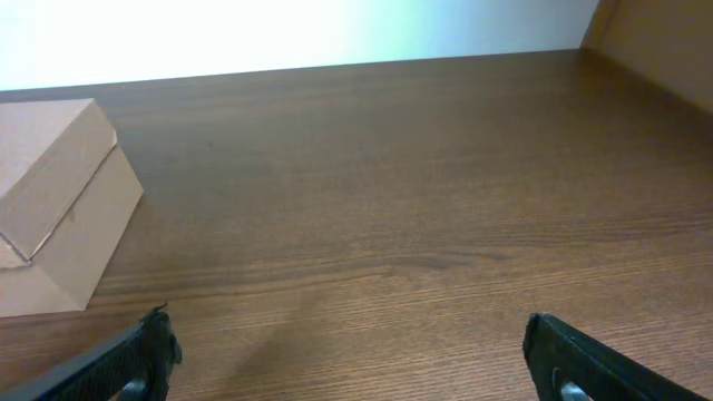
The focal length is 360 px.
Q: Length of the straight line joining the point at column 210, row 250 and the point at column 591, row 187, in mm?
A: Roughly 368 millimeters.
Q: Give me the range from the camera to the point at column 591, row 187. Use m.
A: Roughly 0.361 meters.
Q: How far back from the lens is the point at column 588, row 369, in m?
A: Roughly 0.071 meters.
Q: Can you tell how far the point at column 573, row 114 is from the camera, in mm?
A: Roughly 473 millimeters.
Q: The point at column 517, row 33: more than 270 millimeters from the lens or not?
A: Yes.
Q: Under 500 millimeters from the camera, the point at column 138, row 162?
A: Yes.
